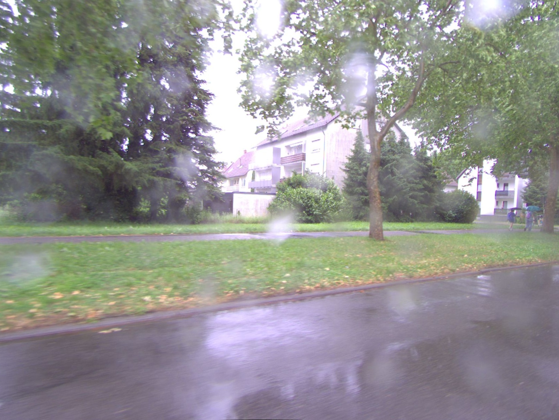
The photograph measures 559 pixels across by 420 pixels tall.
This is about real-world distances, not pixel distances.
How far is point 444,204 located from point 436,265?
3457 centimetres

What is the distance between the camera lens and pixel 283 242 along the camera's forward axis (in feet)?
35.1

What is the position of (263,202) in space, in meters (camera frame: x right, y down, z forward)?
(-1.52, -0.69, 32.73)

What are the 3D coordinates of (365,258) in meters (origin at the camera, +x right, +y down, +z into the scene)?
(2.20, 1.18, 8.91)

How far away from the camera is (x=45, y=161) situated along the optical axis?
15685mm

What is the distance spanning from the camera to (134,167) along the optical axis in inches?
677

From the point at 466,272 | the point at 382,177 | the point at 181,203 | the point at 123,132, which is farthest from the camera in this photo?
the point at 382,177

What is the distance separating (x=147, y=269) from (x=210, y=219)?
739 inches

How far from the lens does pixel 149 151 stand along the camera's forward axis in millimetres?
21241

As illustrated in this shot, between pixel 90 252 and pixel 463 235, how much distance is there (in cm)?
1514

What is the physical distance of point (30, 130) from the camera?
1624cm

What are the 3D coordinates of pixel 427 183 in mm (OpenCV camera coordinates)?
(16226, -2771, 38748)

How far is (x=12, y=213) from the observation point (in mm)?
18832

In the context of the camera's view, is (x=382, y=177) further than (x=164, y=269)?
Yes

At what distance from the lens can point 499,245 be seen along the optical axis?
13.3 m

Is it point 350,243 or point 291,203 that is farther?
point 291,203

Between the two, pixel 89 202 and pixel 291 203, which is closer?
pixel 89 202

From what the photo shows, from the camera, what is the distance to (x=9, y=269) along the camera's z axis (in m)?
5.69

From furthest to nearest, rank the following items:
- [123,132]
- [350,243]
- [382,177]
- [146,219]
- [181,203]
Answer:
[382,177], [181,203], [146,219], [123,132], [350,243]

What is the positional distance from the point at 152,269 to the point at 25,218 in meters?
16.8

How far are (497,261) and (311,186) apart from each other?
845 inches

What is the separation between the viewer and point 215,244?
9412 millimetres

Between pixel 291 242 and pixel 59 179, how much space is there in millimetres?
13703
